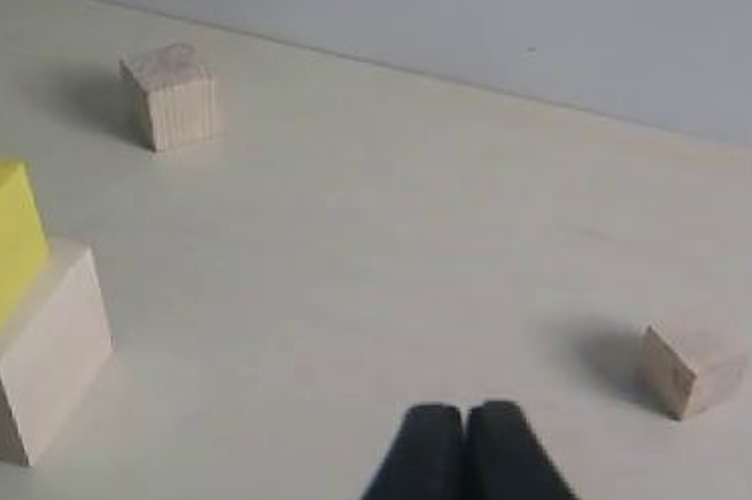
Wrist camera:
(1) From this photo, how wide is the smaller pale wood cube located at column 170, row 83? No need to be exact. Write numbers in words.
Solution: six centimetres
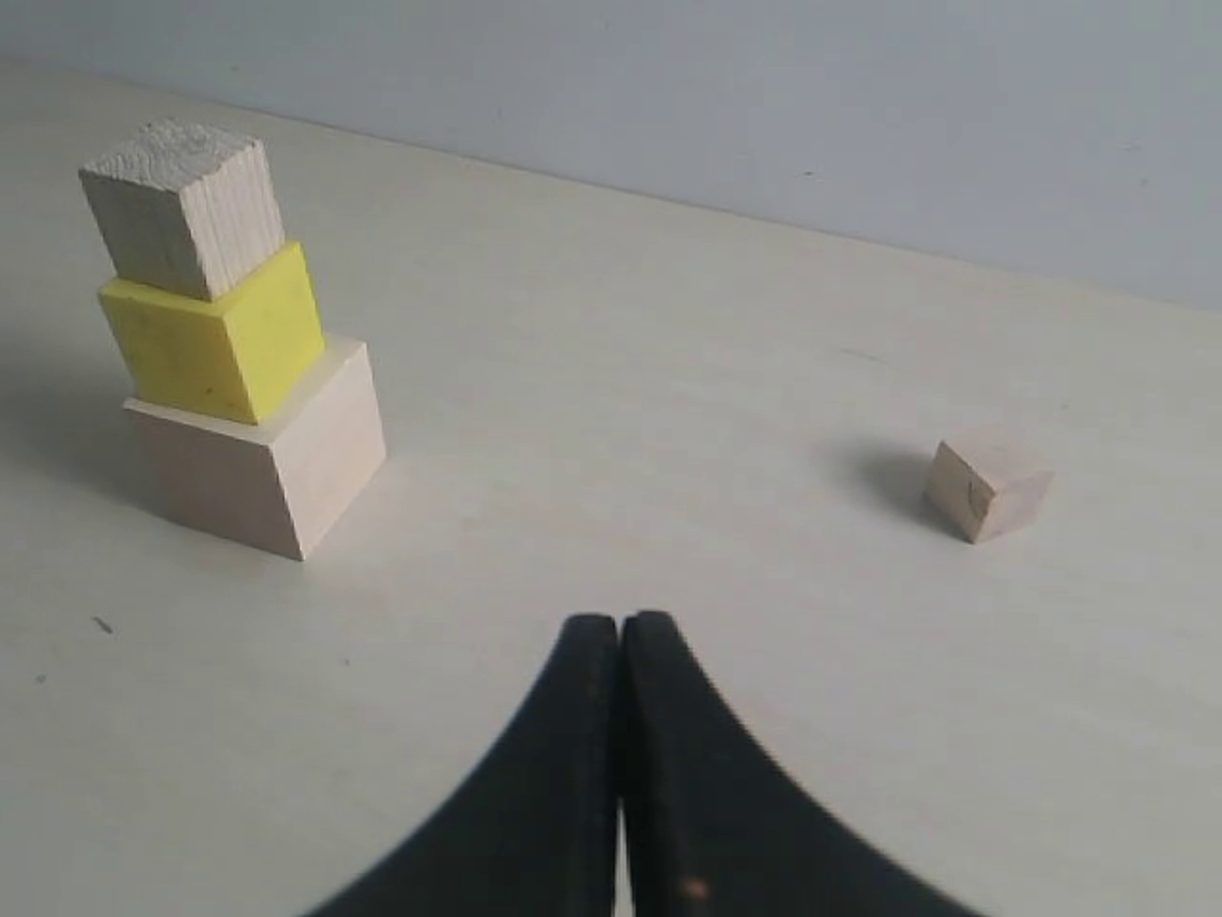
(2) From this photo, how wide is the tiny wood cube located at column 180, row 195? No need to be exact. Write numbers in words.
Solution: seven centimetres
